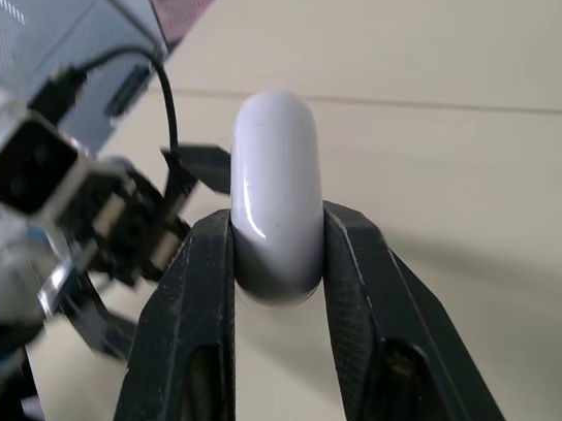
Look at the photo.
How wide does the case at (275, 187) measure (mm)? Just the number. 20
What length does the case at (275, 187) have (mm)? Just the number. 52
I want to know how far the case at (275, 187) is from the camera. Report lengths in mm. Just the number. 87
